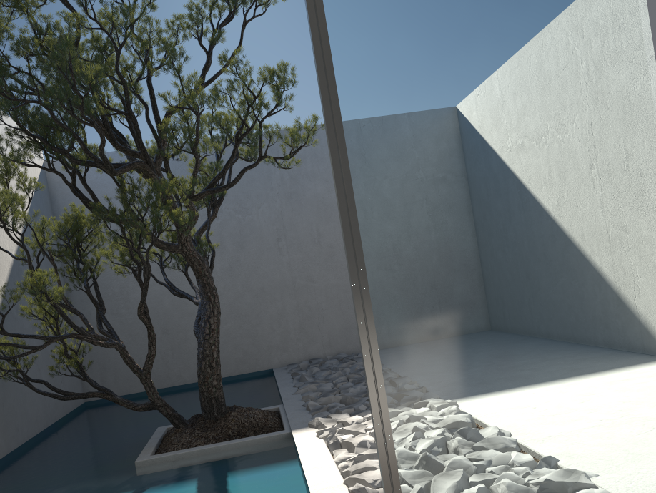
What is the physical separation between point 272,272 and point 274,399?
214 centimetres

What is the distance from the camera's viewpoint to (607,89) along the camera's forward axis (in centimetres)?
171

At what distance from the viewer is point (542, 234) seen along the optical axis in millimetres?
1659

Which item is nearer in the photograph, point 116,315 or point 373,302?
point 373,302

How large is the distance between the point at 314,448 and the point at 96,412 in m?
3.82

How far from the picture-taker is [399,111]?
64.3 inches

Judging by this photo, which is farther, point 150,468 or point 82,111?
point 150,468

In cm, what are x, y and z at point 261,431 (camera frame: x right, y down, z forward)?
(-44, 124, 416)

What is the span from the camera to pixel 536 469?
5.29 feet

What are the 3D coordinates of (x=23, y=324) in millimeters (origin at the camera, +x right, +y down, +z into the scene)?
(-2719, 697, 5619)

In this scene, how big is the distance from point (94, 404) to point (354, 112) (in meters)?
6.43

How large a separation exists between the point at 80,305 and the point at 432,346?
632 cm

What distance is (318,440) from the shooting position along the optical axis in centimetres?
368

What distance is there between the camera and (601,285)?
1.67 meters

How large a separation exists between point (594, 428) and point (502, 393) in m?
0.27

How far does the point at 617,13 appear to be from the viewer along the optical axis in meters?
1.73

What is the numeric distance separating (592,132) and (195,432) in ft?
11.0

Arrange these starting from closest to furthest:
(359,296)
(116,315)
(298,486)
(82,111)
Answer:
1. (359,296)
2. (298,486)
3. (82,111)
4. (116,315)

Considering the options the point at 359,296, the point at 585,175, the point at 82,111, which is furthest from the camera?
the point at 82,111

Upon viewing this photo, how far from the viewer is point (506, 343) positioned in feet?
5.34

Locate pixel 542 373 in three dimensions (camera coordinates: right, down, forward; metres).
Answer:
(0.56, 0.33, 1.63)

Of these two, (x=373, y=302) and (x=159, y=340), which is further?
(x=159, y=340)

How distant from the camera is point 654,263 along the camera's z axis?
66.6 inches
